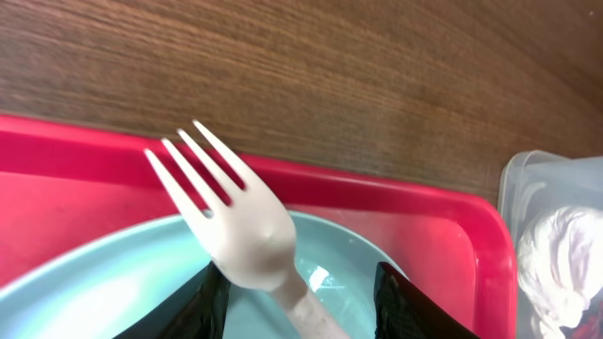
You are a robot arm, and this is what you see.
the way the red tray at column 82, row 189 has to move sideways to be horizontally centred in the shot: right.
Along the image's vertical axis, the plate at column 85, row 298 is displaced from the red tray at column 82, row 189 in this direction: down.
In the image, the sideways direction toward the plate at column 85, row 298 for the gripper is left.
